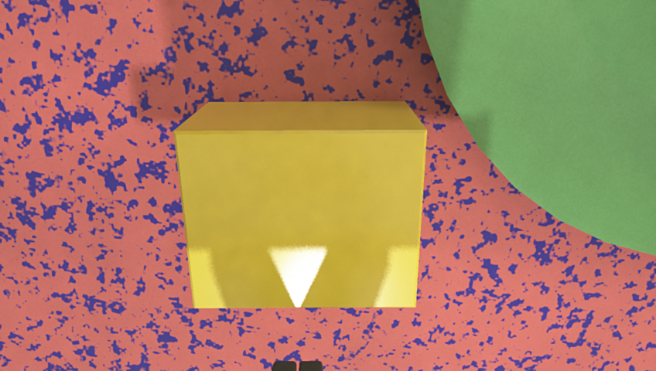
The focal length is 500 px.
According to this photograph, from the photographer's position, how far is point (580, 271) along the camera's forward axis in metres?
0.178

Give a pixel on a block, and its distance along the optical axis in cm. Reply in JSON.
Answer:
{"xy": [302, 203], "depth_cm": 12.7}

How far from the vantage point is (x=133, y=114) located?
158mm

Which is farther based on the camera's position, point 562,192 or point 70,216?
point 70,216

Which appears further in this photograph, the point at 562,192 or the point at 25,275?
the point at 25,275

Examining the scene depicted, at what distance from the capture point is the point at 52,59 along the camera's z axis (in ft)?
0.501

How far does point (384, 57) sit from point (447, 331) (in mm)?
103

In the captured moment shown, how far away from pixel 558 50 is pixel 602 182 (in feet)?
0.137

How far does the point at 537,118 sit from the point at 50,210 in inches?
6.28

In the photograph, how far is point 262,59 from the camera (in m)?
0.153

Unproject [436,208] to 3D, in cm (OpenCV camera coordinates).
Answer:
(3.7, 0.8, 16.9)

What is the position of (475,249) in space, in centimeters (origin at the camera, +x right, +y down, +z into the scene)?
(5.2, 2.2, 17.5)

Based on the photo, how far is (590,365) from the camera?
0.629 feet

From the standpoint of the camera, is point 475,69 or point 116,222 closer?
point 475,69

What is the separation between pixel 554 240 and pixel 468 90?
0.229ft

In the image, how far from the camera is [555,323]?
185 mm

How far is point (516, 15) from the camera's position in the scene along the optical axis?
5.43 inches

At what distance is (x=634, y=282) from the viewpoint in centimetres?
17.9
